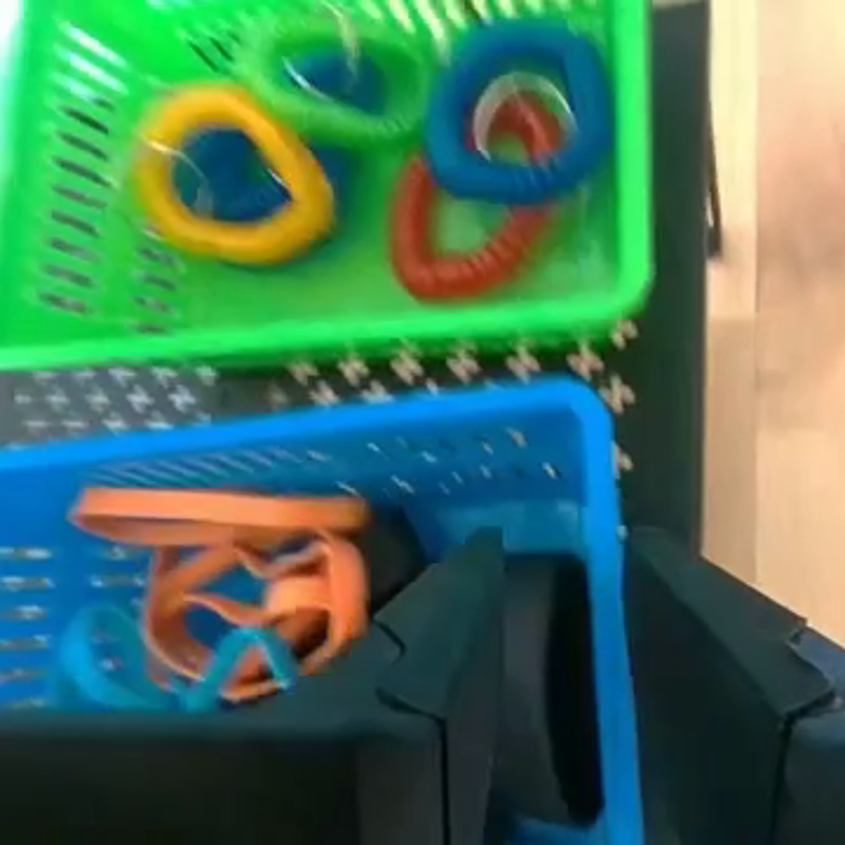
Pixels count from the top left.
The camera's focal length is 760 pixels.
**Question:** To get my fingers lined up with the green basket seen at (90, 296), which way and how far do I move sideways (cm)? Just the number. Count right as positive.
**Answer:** -11.2

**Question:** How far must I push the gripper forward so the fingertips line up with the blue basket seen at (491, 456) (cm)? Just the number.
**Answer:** 5.9

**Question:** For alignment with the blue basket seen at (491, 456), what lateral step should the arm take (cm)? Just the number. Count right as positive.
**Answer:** -1.0

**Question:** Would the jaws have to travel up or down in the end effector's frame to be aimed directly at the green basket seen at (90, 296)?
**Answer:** up

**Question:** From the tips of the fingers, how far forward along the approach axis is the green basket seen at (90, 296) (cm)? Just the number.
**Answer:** 9.4

